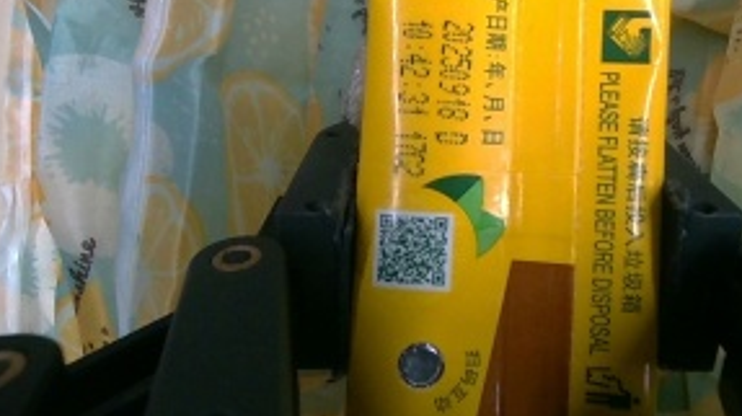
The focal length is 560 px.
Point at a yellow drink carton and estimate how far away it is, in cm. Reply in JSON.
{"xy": [508, 192], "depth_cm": 7.6}
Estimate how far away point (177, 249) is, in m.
0.107
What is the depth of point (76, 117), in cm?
12.4
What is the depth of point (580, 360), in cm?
7.6
